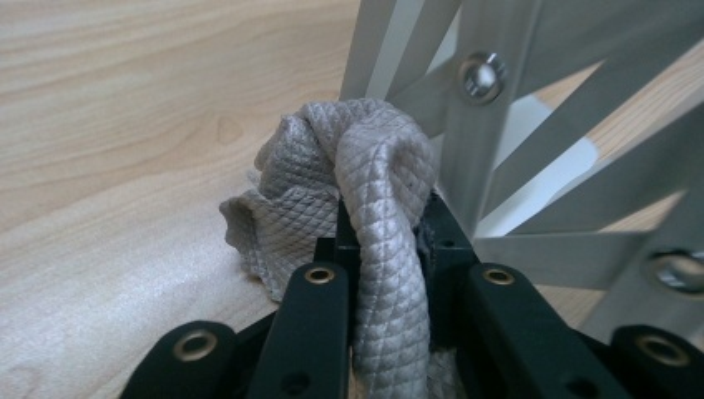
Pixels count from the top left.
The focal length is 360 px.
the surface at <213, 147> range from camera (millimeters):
155
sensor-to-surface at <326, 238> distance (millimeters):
92
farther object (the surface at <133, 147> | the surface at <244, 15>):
surface at <244, 15>
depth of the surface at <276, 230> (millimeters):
111
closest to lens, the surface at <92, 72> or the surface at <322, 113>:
surface at <322, 113>
